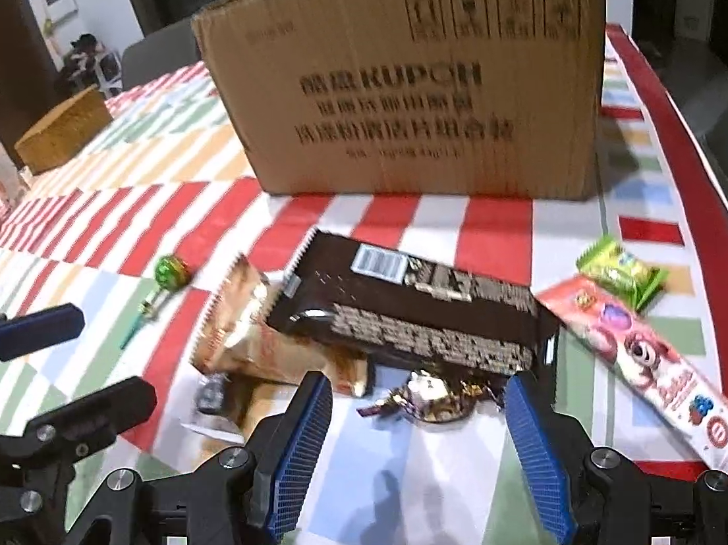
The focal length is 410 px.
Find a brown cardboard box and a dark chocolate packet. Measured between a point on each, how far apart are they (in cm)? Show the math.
Brown cardboard box: pixel (443, 68), depth ~ 18.7 cm
Dark chocolate packet: pixel (410, 311), depth ~ 17.2 cm
Difference across the image ~ 12.0 cm
Depth difference = 18.7 - 17.2 = 1.5 cm
Distance = sqrt(difference across the image**2 + depth difference**2) = sqrt(12.0**2 + 1.5**2) = 12.1 cm
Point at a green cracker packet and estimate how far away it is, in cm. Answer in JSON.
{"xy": [608, 264], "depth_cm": 19.2}
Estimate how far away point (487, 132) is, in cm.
21.3
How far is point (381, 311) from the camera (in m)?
0.17
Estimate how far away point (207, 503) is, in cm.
6.0
